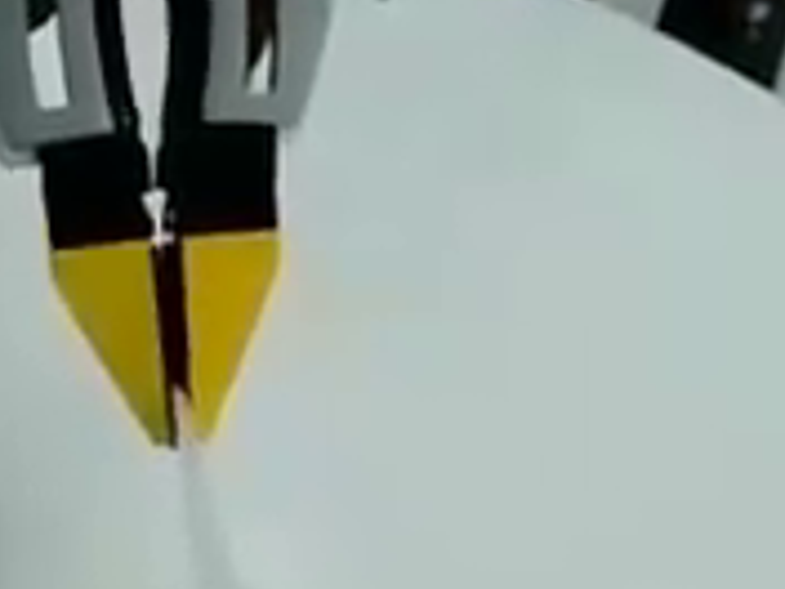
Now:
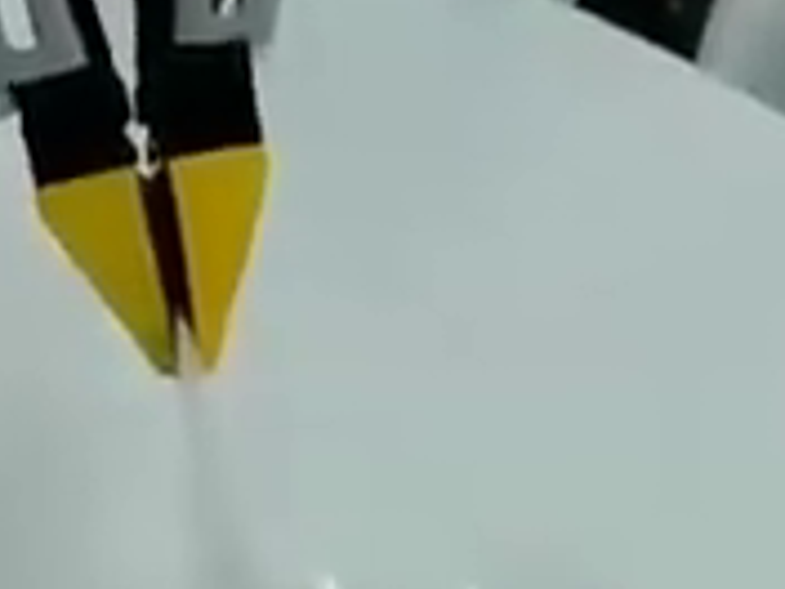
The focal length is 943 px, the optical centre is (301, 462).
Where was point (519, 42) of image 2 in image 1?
[593, 67]
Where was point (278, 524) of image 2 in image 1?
[342, 557]
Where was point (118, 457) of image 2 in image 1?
[182, 479]
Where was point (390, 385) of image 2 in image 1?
[460, 418]
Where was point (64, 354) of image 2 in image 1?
hidden
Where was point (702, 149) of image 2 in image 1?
[777, 184]
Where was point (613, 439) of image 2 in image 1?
[682, 483]
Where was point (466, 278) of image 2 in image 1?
[540, 310]
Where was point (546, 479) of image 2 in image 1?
[614, 523]
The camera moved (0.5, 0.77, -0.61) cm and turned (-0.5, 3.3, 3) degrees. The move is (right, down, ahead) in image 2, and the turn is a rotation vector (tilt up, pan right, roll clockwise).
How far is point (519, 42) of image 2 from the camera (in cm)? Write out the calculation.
In image 1: (593, 67)
Lens distortion: too large to triangulate
Depth by eye ≈ 108.5 cm
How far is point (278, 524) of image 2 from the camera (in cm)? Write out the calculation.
In image 1: (342, 557)
Lens distortion: small
With the camera's turn undone = (342, 557) rotated by (0.5, -3.3, -3) degrees = (292, 548)
Disparity in y = 548 - 524 = 24 px
Pixels from centre = 548 - 462 = 86 px
Depth = (focal length · move down - pixels from centre · move ahead) / disparity = (943 · 0.77 - 86 · (-0.61)) / 24 = (726.11 - (-52.46)) / 24 = 778.57 / 24 = 32.4 cm
